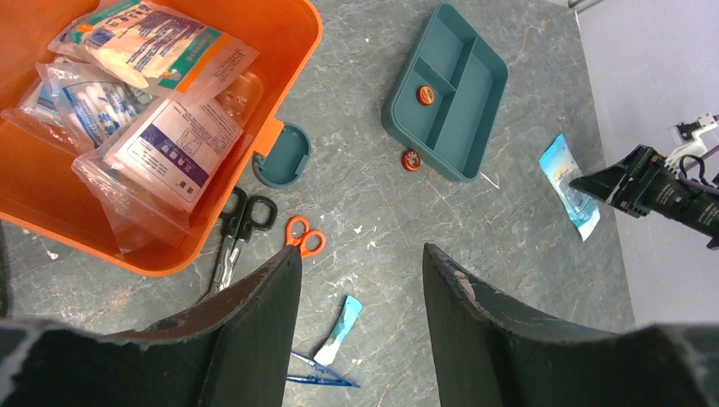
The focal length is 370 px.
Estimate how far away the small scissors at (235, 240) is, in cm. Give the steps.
Actual size: about 9.7 cm
Endpoints: (209, 292), (259, 196)
Size in pixels = sqrt((259 - 209)^2 + (292 - 196)^2) = 108 px
Distance = focal length * actual size / size in pixels = 370 * 9.7 / 108 = 33.2 cm
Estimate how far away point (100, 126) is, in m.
0.259
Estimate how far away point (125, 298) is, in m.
0.293
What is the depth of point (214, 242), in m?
0.332
